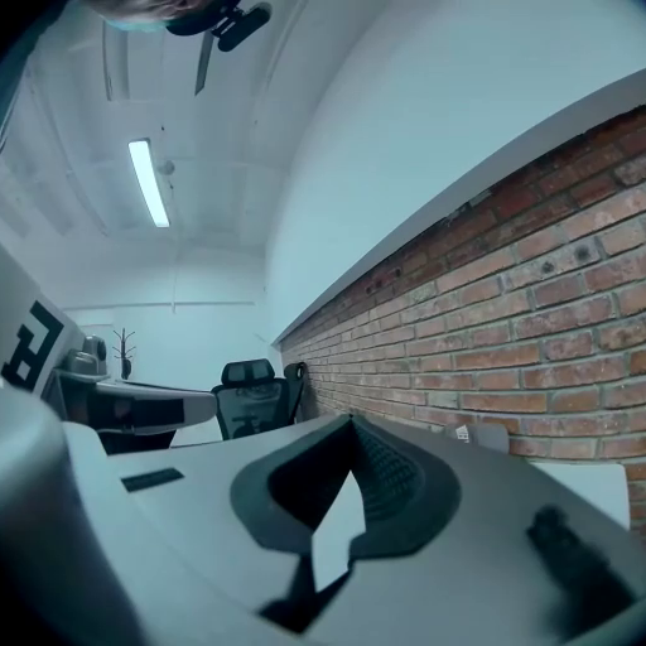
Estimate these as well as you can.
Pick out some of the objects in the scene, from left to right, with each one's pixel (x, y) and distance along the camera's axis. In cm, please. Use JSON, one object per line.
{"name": "black office chair", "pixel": [251, 400], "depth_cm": 117.0}
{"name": "black office chair", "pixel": [295, 374], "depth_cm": 159.1}

